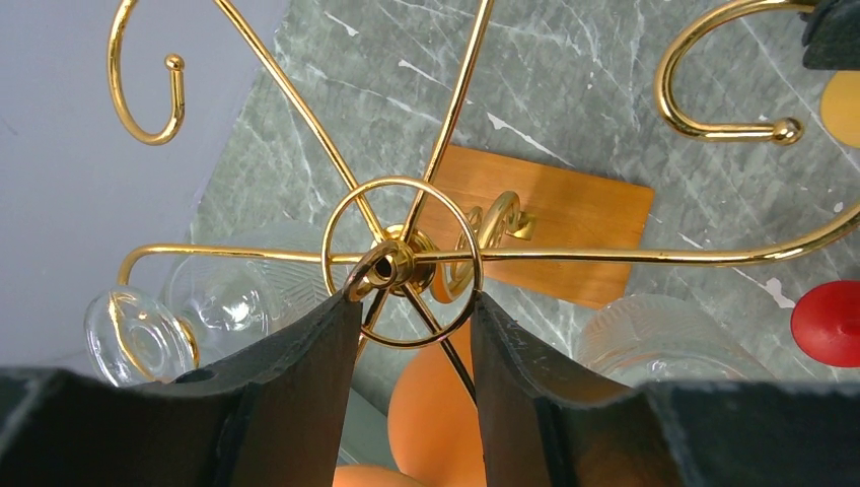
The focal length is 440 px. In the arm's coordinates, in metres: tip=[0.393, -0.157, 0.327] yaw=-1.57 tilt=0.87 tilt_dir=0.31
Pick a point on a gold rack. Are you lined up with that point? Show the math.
Gold rack: pixel (404, 264)
Going straight down, the gripper lands at: (410, 297)
Gap right in the picture ≈ 0.001 m
Gap up in the picture ≈ 0.012 m
Picture right, in the arm's axes = (cos(yaw), sin(yaw)) = (cos(-1.57), sin(-1.57)) = (0.001, -1.000)
Picture up, in the arm's axes = (-sin(yaw), cos(yaw)) = (1.000, 0.001)
Move = gap right × picture right + gap up × picture up = 0.001 × (0.001, -1.000) + 0.012 × (1.000, 0.001) = (0.012, -0.001) m
New position = tip + move = (0.393, -0.157) + (0.012, -0.001) = (0.405, -0.158) m
Length of the move = √(0.012² + (-0.001)²) = 0.012 m
Lined up (within 0.02 m)? 0.012 < 0.02, so yes
